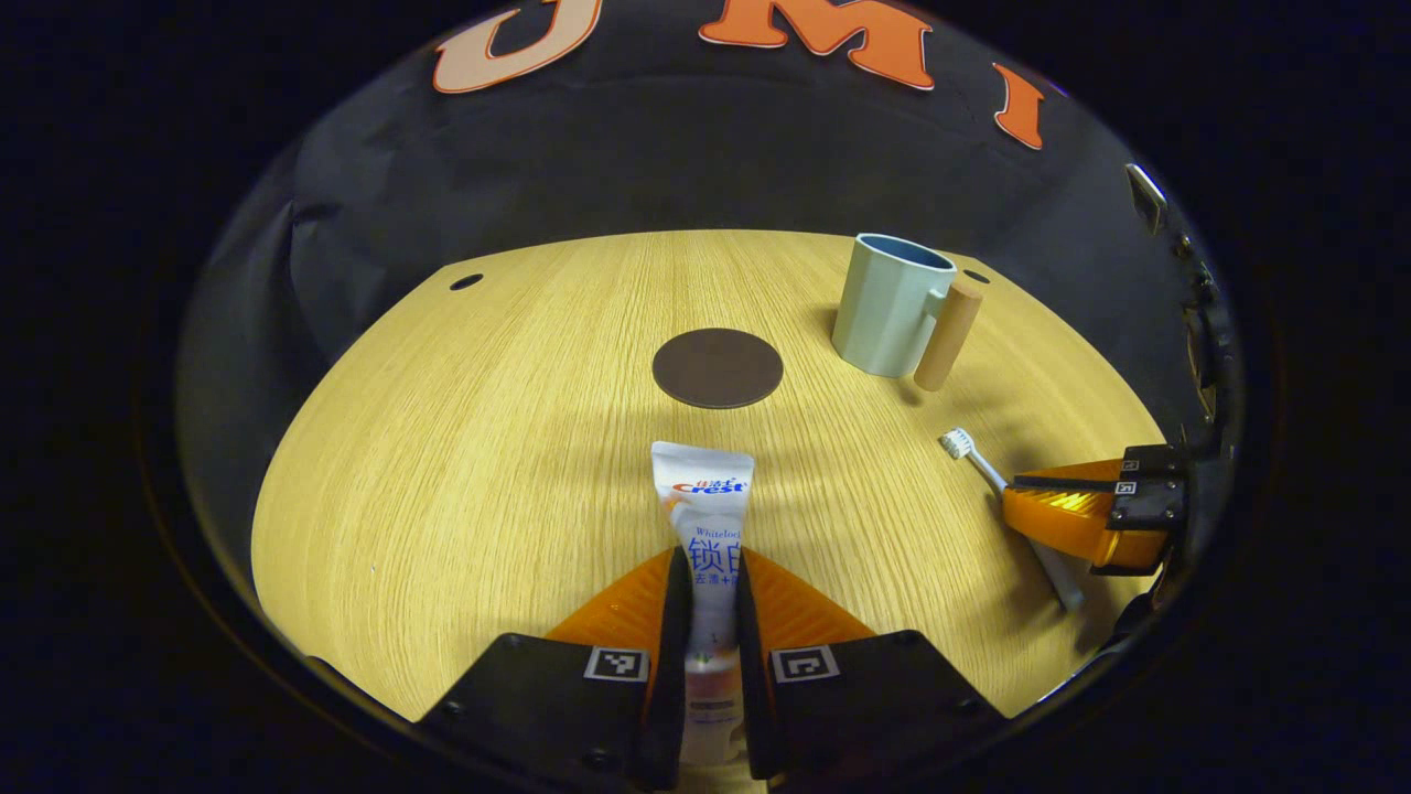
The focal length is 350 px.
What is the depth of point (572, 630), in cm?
7.7
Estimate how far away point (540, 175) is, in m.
0.34
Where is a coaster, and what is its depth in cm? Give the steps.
Position in the image: (718, 368)
Opposite edges: (652, 368), (783, 368)
Apparent size = 783 - 652 = 131 px
Actual size ≈ 8.8 cm
Distance from the camera = focal length · actual size / apparent size = 350 · 8.8 / 131 = 23.5 cm
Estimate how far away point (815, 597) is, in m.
0.10
